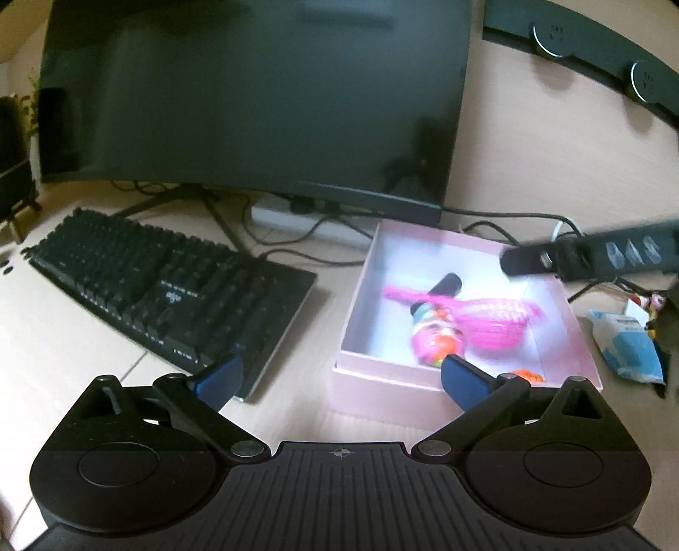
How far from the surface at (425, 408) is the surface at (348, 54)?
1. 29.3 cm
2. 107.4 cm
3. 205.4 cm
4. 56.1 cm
1. 29.3 cm
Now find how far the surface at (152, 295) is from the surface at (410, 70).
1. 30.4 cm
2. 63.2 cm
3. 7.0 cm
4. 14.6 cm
1. 30.4 cm
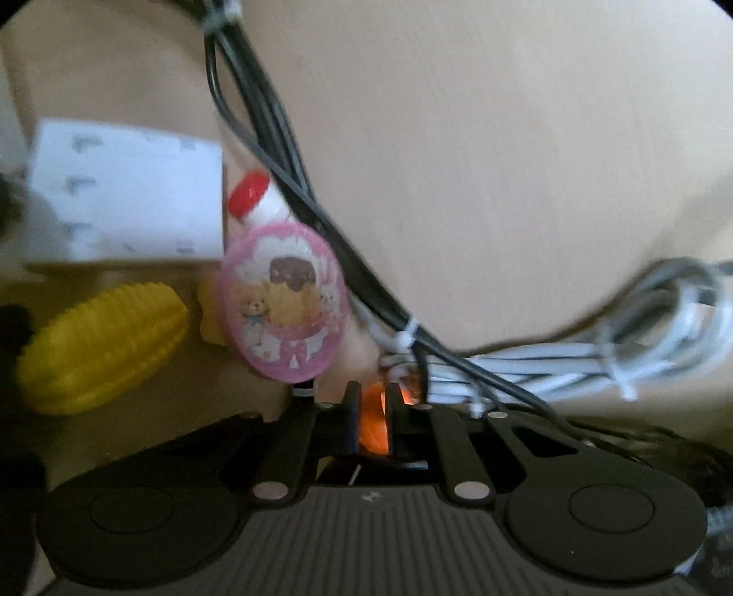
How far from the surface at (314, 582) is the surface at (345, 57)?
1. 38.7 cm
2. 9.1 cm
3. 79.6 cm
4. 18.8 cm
4. 18.8 cm
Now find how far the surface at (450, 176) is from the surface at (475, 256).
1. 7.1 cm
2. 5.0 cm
2. 5.0 cm
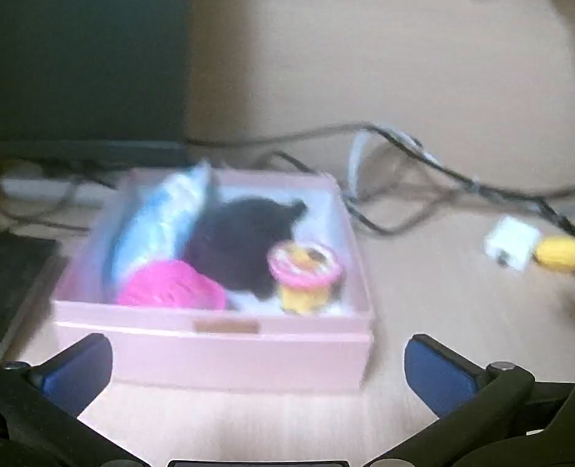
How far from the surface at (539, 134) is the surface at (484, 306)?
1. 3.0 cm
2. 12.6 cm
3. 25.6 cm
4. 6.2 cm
3. 25.6 cm
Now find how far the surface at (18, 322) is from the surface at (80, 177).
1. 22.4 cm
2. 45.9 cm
1. 22.4 cm
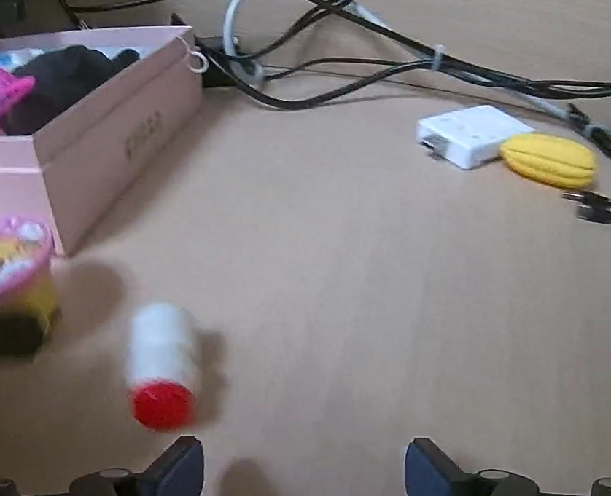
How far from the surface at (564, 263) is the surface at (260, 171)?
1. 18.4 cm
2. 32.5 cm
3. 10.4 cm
1. 18.4 cm
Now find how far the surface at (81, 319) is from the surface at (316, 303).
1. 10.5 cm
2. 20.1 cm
1. 10.5 cm
